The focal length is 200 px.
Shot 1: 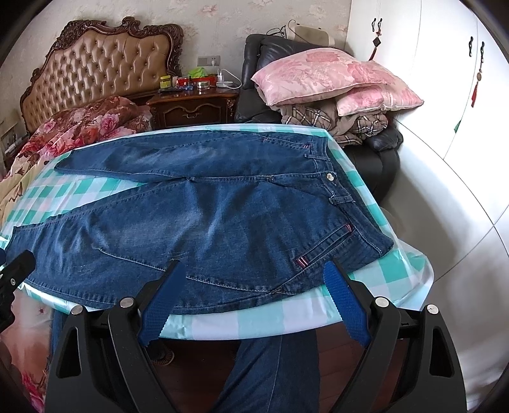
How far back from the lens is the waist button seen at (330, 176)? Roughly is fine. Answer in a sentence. The waist button seen at (330, 176) sits about 38cm away.
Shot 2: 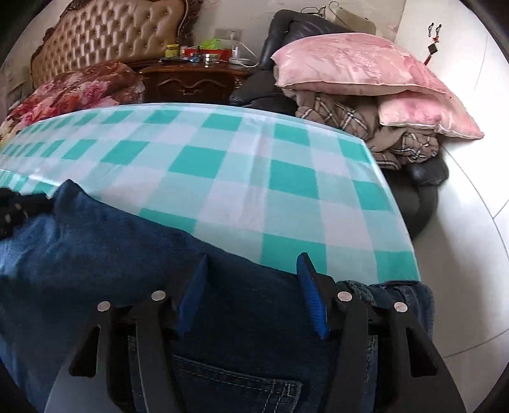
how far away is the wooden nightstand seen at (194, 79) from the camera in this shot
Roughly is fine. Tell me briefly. Depth: 76cm.
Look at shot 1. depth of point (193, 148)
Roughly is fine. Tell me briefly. Estimated at 46cm.
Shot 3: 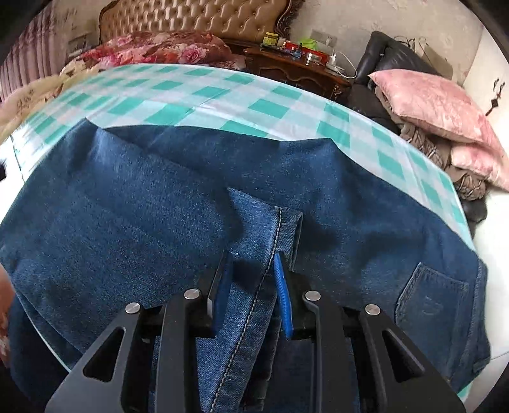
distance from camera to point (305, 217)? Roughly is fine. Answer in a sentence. I'd say 15cm.
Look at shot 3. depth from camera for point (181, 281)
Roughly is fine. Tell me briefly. Around 11cm.
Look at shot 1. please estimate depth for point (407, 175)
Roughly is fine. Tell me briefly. Depth: 82cm.
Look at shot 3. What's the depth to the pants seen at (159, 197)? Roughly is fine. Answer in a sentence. The pants seen at (159, 197) sit about 13cm away.
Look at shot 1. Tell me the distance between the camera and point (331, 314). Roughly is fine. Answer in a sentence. I'd say 21cm.
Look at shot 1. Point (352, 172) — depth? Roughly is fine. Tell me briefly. Estimated at 42cm.
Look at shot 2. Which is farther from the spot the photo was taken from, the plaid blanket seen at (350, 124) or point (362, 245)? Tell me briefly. Looks like the plaid blanket seen at (350, 124).
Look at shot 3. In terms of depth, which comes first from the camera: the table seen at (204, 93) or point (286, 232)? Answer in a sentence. Point (286, 232) sits closer.
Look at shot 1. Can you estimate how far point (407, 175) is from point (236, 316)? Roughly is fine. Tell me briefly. Looks like 109cm.
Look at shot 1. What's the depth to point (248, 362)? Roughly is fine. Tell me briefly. Approximately 25cm.
